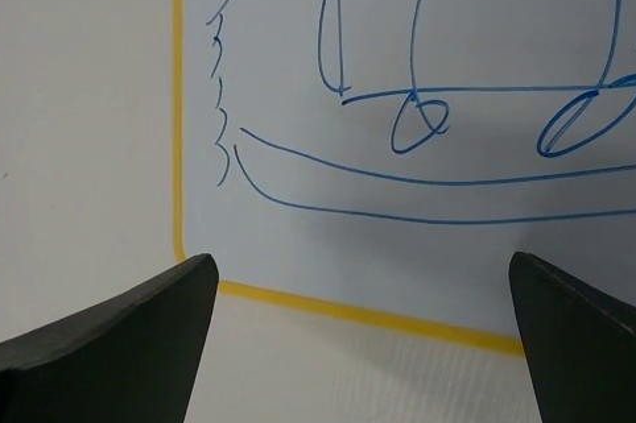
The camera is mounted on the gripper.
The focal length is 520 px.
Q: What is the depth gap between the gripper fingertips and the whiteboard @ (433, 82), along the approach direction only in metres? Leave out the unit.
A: 0.061
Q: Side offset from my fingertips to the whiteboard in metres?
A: 0.024 to the right
